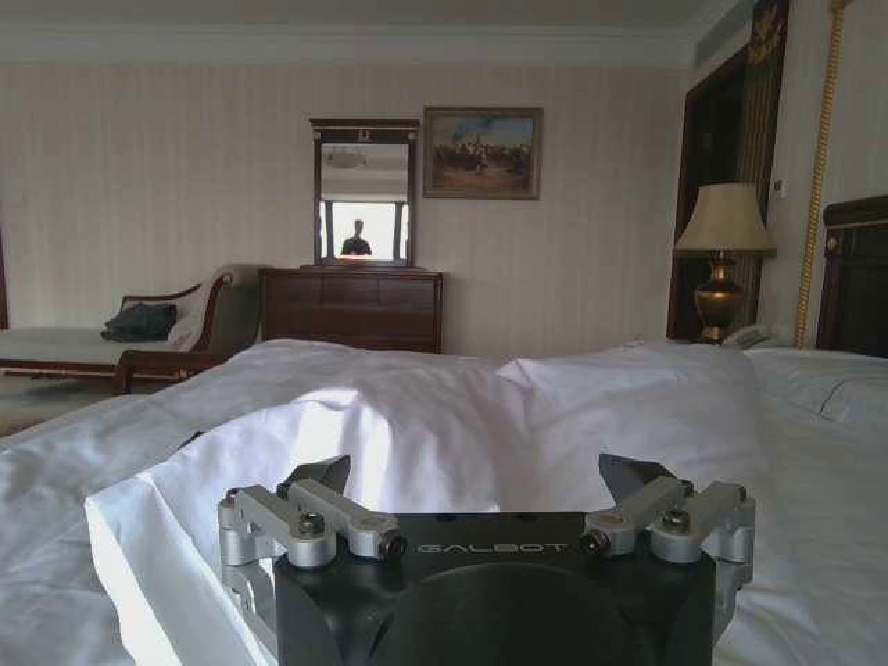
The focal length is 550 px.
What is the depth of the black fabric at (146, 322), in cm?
353.5
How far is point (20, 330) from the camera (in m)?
3.714
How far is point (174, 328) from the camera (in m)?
3.519
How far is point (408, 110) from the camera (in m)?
3.753
